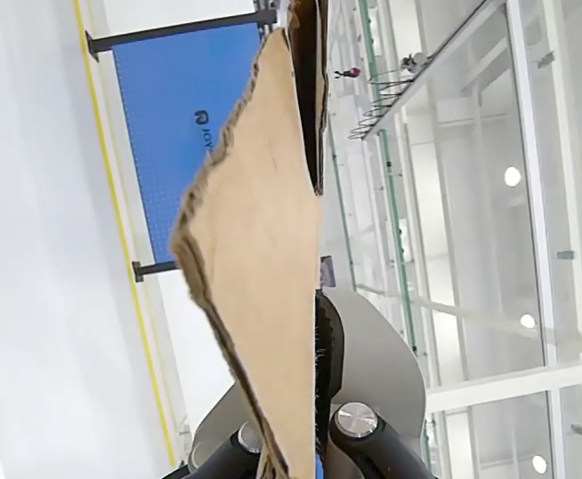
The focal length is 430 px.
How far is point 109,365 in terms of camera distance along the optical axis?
80.17 inches

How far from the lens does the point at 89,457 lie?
1.685 m

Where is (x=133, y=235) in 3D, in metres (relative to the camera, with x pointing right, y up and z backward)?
(-1.020, -0.010, -2.730)

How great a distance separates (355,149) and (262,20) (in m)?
3.694

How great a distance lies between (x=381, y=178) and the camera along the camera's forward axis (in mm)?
6502

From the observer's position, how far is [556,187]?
3.892 m

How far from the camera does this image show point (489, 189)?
5099mm

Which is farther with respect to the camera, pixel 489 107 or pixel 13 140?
pixel 489 107

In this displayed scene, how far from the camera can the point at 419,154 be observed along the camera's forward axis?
614.4cm

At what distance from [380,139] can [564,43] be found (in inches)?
113.46

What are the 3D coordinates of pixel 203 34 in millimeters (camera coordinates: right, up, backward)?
(-595, 1254, -2961)

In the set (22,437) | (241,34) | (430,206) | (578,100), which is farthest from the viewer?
(430,206)

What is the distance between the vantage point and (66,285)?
186.7cm

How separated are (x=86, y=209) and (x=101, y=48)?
1.238 m

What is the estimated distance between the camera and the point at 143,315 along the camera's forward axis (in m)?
2.570

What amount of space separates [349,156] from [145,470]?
205.92 inches

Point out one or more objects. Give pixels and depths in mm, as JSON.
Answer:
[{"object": "carton", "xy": [263, 246], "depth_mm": 65}]

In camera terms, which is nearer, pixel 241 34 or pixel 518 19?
pixel 241 34
